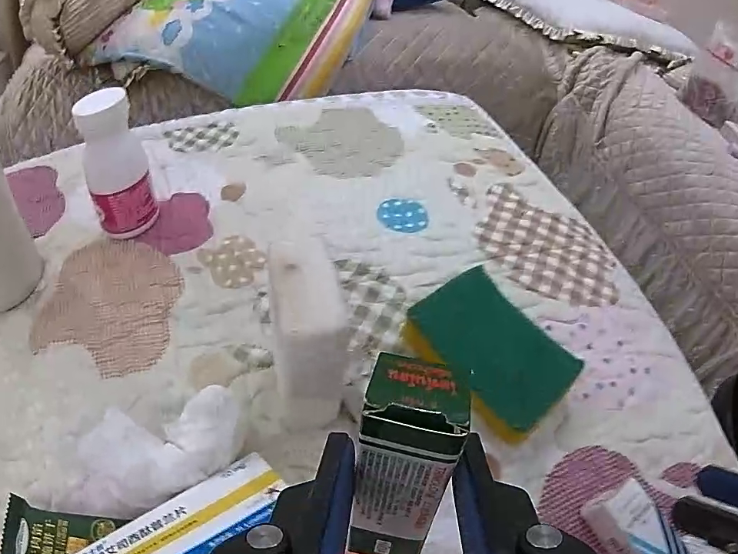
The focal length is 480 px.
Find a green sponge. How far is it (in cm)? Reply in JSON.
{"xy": [466, 328], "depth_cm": 27.3}
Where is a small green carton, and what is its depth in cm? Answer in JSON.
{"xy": [418, 408], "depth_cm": 10.5}
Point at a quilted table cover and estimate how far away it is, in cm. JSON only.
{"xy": [406, 175], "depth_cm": 39.7}
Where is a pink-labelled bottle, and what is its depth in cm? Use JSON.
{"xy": [115, 161], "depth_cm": 26.2}
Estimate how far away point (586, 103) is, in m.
1.014
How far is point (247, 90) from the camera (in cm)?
77.6
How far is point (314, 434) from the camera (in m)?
0.249
